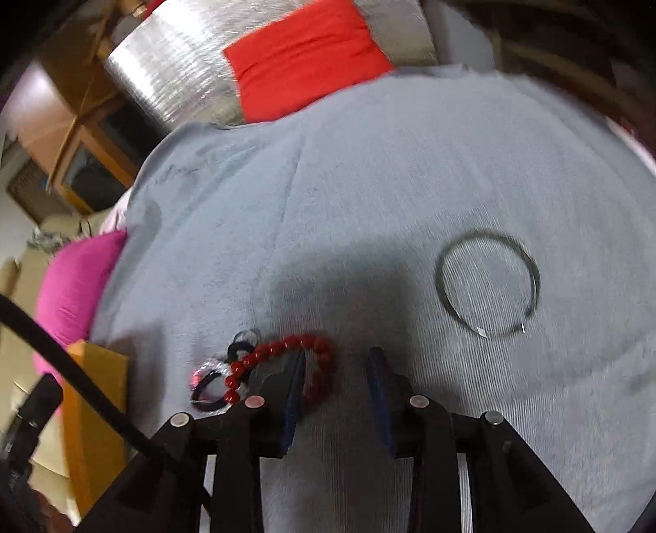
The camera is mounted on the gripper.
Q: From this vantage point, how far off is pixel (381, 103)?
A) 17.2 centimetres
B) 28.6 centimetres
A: B
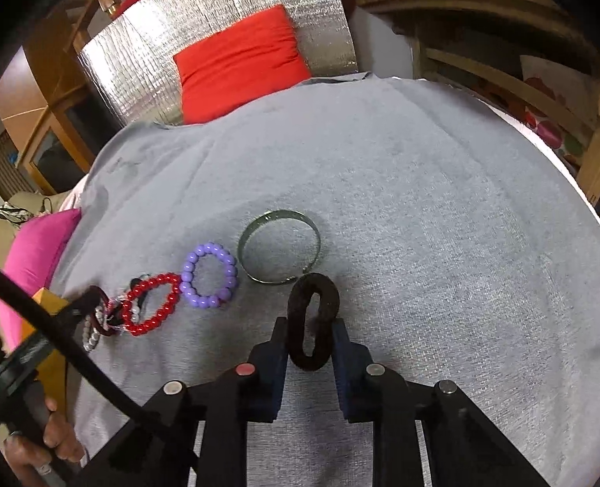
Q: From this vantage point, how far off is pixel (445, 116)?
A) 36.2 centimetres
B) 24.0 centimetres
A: B
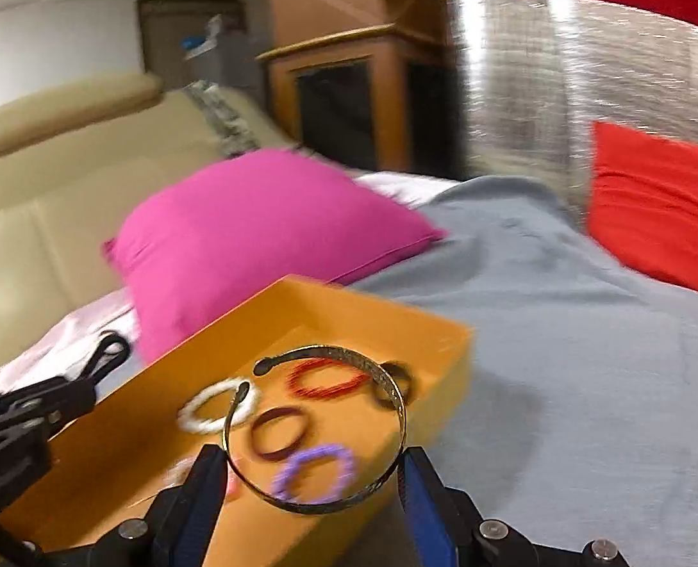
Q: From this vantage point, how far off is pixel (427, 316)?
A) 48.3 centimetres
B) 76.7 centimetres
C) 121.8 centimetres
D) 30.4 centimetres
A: D
